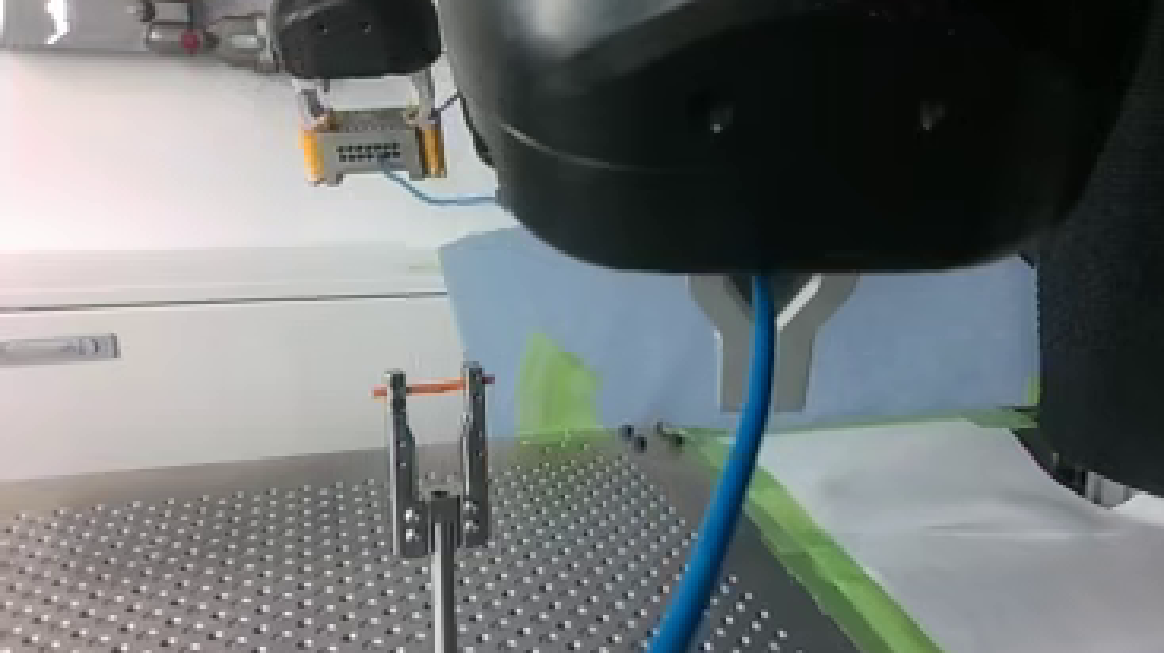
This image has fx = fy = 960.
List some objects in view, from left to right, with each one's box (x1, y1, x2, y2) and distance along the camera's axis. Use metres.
- blue cloth: [441, 228, 1037, 434]; 1.033 m
- green tape: [517, 333, 599, 437]; 0.768 m
- green tape: [685, 409, 1037, 437]; 0.869 m

